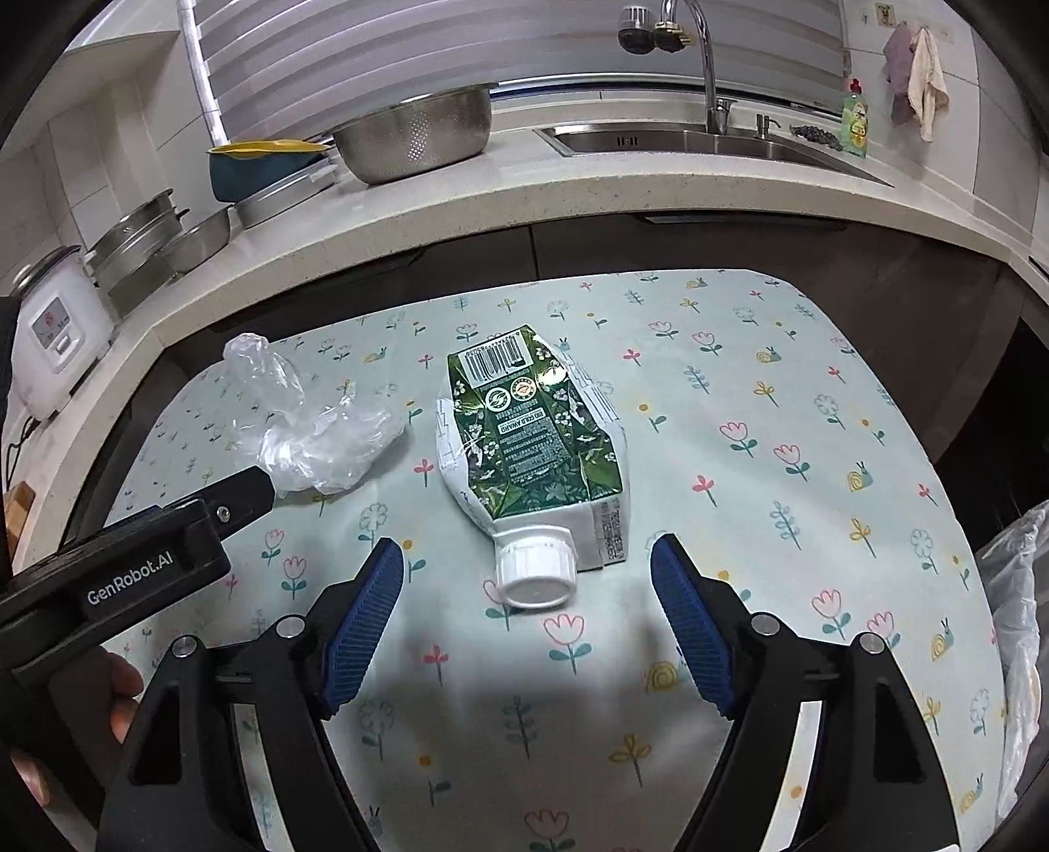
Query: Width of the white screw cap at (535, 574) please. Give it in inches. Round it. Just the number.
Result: 1
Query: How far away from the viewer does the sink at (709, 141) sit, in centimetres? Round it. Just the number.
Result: 63
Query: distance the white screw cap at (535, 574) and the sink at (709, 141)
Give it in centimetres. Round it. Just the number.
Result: 93
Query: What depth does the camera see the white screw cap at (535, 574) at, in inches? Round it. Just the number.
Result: 5
